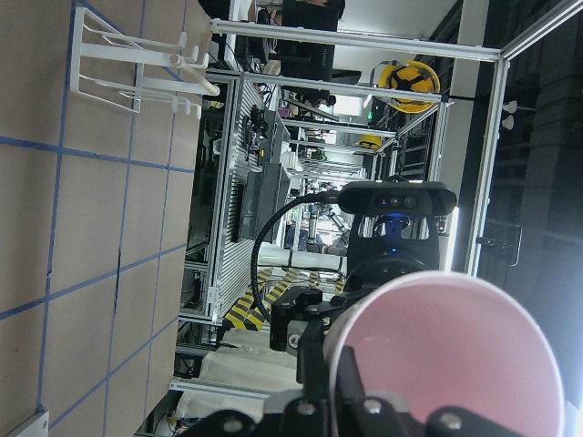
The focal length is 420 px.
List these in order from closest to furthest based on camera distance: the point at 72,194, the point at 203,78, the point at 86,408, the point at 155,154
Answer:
1. the point at 72,194
2. the point at 203,78
3. the point at 86,408
4. the point at 155,154

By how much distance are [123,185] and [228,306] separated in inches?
58.11

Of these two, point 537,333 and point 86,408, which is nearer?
point 537,333

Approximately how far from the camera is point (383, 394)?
0.415ft

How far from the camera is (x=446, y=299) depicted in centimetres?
17.7

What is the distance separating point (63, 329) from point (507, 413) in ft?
2.501

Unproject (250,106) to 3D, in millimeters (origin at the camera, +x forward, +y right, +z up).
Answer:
(2148, -219, 577)

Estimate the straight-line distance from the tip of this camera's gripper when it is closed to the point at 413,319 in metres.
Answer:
0.056

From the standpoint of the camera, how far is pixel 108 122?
2.624 ft

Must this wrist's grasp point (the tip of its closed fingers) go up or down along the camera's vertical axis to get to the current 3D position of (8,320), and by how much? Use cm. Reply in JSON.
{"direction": "down", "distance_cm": 8.6}

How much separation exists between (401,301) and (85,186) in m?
0.708

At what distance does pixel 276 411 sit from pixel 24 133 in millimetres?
615

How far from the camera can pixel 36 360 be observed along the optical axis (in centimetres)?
67.7

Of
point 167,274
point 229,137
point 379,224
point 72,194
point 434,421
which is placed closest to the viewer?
point 434,421

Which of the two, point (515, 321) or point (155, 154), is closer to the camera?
point (515, 321)

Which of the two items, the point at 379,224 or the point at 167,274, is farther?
the point at 167,274

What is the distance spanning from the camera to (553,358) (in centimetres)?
15.7

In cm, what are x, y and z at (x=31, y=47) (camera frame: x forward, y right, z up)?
(57.0, -35.6, 23.4)

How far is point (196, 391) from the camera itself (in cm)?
150.4

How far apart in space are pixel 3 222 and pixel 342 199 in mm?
488

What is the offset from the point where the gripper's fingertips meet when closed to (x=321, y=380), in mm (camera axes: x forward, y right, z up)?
(-29, -4, 8)

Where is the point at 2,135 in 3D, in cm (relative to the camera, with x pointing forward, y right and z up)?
(54.2, -37.6, 11.0)

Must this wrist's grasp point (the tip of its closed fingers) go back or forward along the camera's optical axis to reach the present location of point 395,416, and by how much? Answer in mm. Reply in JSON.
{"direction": "back", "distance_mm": 50}

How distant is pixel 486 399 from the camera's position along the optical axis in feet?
0.587

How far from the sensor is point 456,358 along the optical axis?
0.622ft

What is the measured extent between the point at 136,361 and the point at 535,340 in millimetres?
1103

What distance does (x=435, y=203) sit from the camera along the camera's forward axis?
12.47 inches
